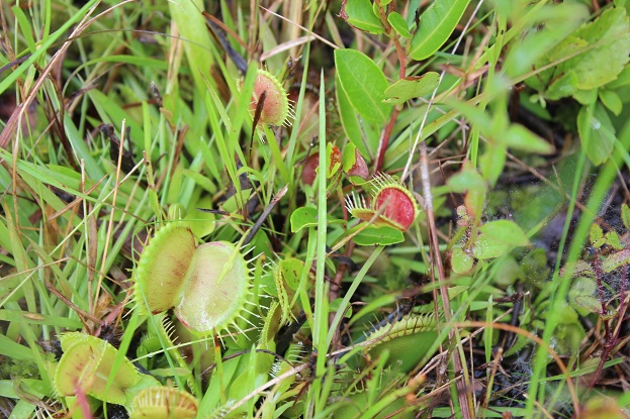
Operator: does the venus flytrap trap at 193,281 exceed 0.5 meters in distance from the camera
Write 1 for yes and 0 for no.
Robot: 0
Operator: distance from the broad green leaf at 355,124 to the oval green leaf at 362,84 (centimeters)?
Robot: Somewhere around 2.2 centimeters.
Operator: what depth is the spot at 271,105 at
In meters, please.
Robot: Close to 0.226 meters.
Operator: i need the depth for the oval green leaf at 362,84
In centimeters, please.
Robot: Somewhere near 23.2 centimeters.
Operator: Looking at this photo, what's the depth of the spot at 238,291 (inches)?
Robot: Around 8.5 inches.
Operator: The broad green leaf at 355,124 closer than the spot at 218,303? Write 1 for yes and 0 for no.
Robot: 0
